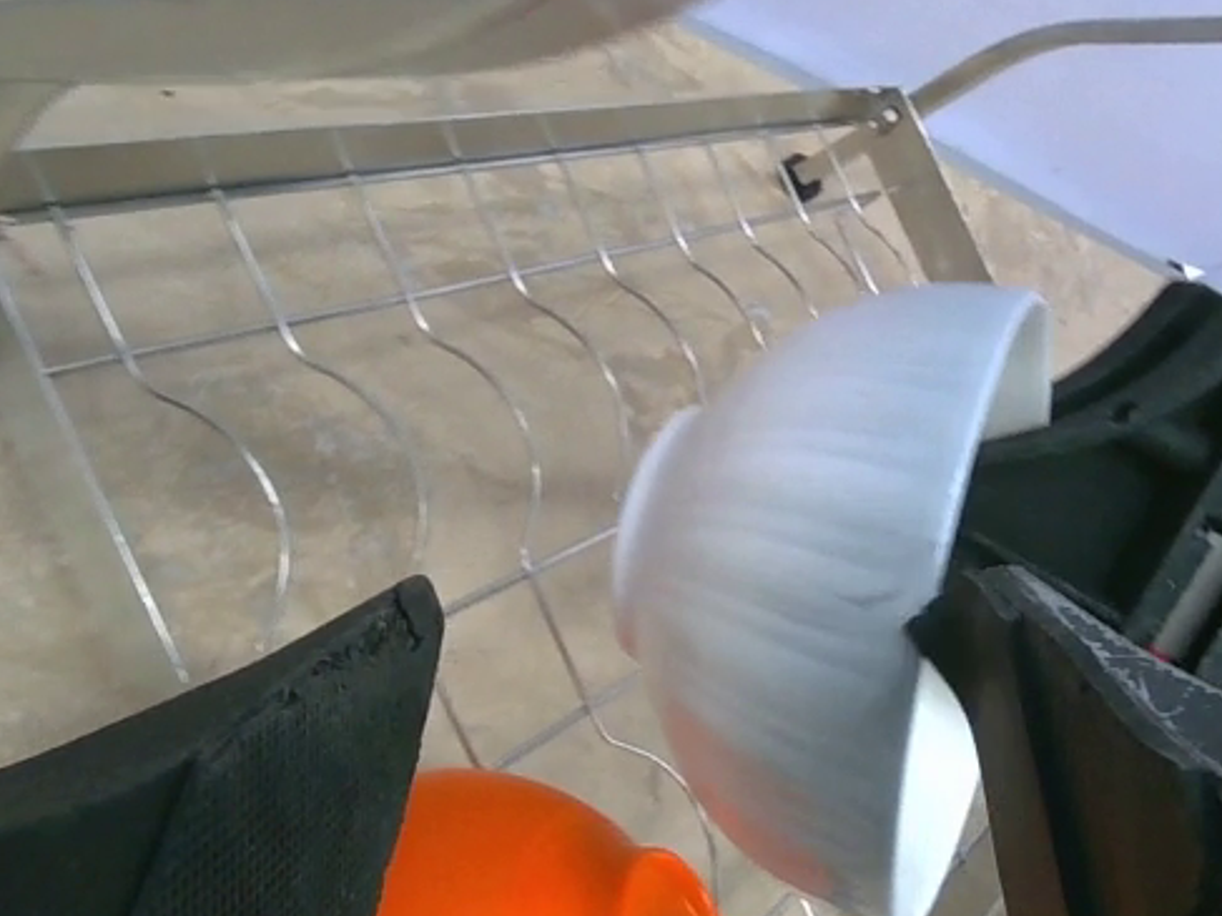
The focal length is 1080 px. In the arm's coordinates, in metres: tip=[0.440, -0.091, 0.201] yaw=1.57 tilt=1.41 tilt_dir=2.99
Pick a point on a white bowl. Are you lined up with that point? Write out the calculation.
White bowl: pixel (799, 483)
Where the gripper would land, going straight down: (224, 782)
Error right in the image ≈ 0.011 m
Error up in the image ≈ 0.019 m
Image right, in the arm's axes = (cos(yaw), sin(yaw)) = (cos(1.57), sin(1.57)) = (0.001, 1.000)
Image up, in the arm's axes = (-sin(yaw), cos(yaw)) = (-1.000, 0.001)
Move = error right × image right + error up × image up = 0.011 × (0.001, 1.000) + 0.019 × (-1.000, 0.001) = (-0.019, 0.011) m
Goal = tip + move = (0.440, -0.091) + (-0.019, 0.011) = (0.421, -0.080) m
Length of the move = √((-0.019)² + 0.011²) = 0.022 m
Lined up (within 0.02 m)? 0.022 ≥ 0.02, so no
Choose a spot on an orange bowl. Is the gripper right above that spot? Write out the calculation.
Orange bowl: pixel (548, 914)
Where the gripper would land, going straight down: (224, 782)
Error right in the image ≈ 0.025 m
Error up in the image ≈ -0.035 m
Image right, in the arm's axes = (cos(yaw), sin(yaw)) = (cos(1.57), sin(1.57)) = (0.001, 1.000)
Image up, in the arm's axes = (-sin(yaw), cos(yaw)) = (-1.000, 0.001)
Move = error right × image right + error up × image up = 0.025 × (0.001, 1.000) + (-0.035) × (-1.000, 0.001) = (0.035, 0.025) m
Goal = tip + move = (0.440, -0.091) + (0.035, 0.025) = (0.475, -0.066) m
Length of the move = √(0.035² + 0.025²) = 0.043 m
Lined up (within 0.02 m)? 0.043 ≥ 0.02, so no
